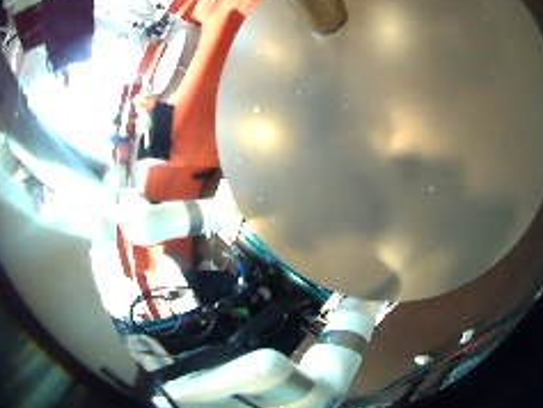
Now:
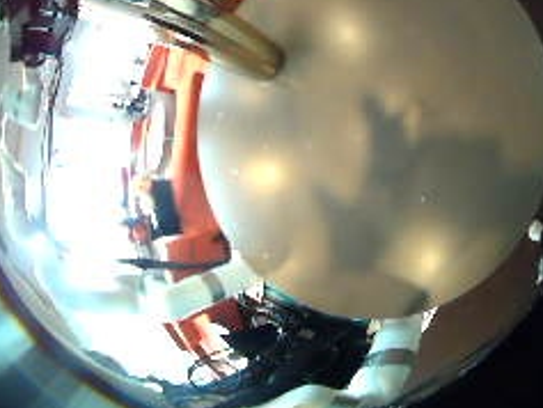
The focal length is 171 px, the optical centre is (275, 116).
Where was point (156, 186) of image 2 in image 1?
[159, 108]
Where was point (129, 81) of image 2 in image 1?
[155, 4]
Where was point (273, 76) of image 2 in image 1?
[331, 32]
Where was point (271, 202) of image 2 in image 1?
[285, 149]
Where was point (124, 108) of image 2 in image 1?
[143, 29]
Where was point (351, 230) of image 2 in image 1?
[357, 197]
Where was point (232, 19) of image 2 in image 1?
out of view
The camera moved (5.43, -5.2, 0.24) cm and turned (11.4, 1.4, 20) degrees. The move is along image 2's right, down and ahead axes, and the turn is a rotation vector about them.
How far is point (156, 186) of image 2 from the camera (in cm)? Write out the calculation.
Match in image 1: (159, 108)
Lens distortion: too large to triangulate
Depth by eye: about 89.2 cm
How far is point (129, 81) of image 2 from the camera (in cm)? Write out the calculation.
Match in image 1: (155, 4)
Lens distortion: too large to triangulate
Depth by eye: about 403.8 cm
